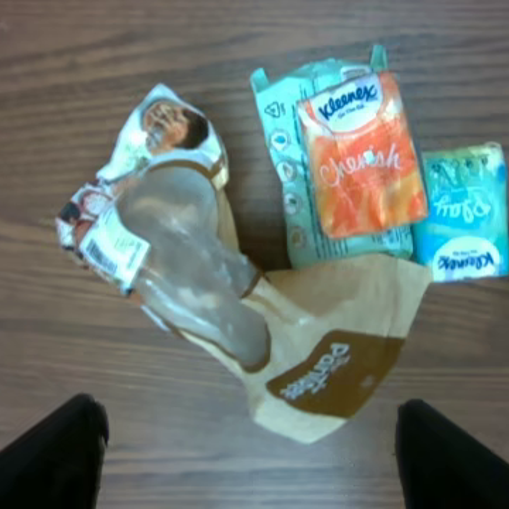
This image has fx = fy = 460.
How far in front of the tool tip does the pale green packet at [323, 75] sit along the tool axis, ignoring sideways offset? 7.9 in
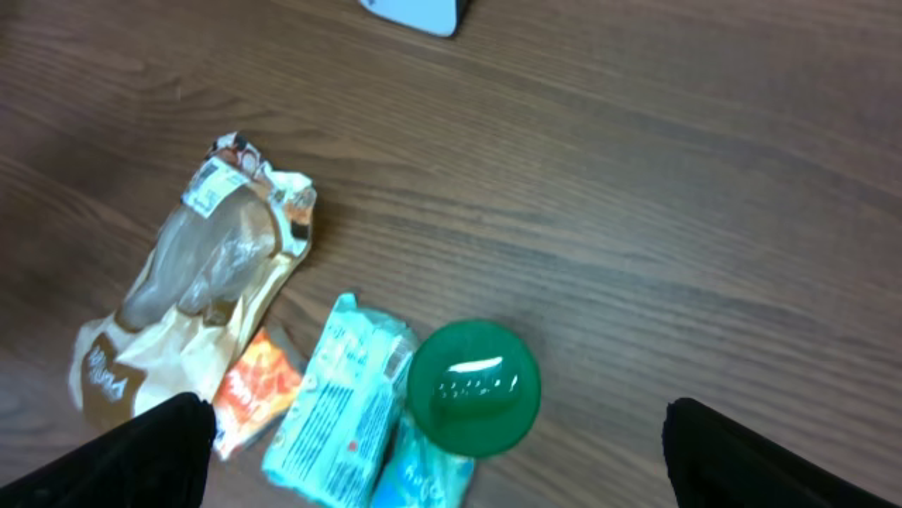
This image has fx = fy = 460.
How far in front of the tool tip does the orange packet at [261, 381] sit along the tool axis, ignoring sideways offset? 6.3 in
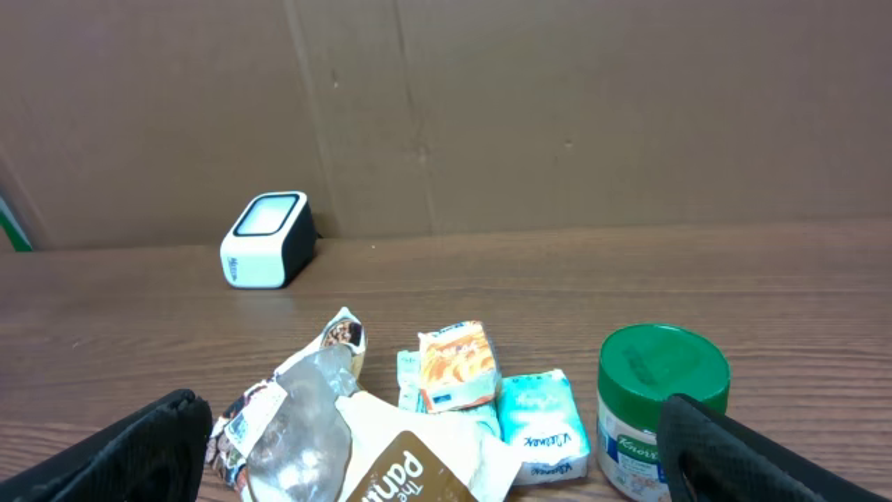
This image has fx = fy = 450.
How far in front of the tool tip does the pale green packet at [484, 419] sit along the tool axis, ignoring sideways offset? 5.7 in
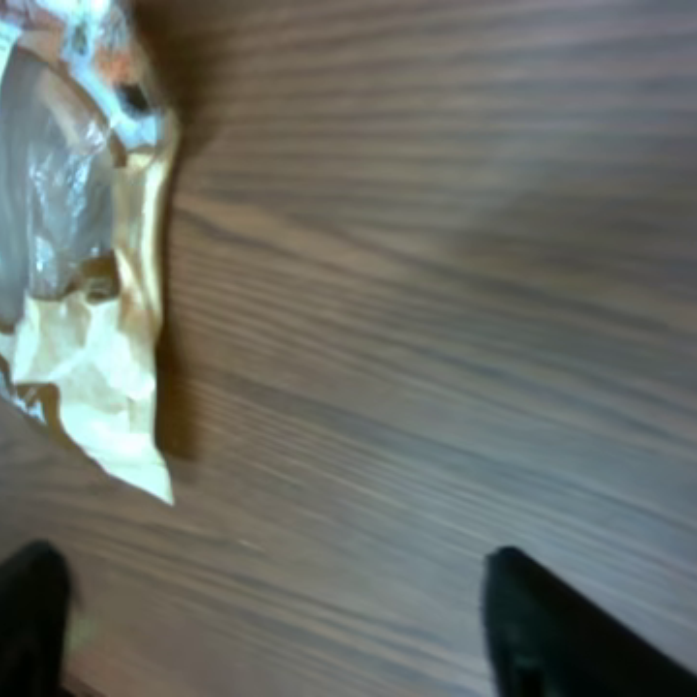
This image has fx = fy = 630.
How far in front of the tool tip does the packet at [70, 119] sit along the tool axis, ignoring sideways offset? 6.2 in
